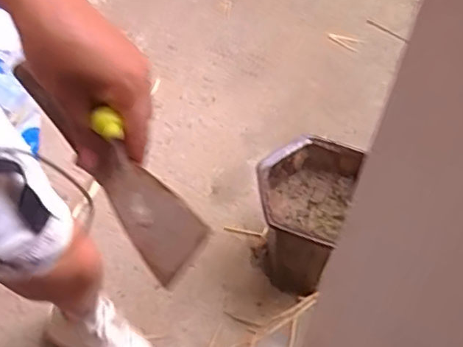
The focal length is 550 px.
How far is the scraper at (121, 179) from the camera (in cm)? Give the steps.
Edge pixels: (23, 63), (181, 273)
True size ≈ 17.1 cm
Size in pixels = √((181 − 23)² + (273 − 63)²) = 263 px
Distance from the camera = focal length × true size / size in pixels = 550 × 17.1 / 263 = 35.8 cm
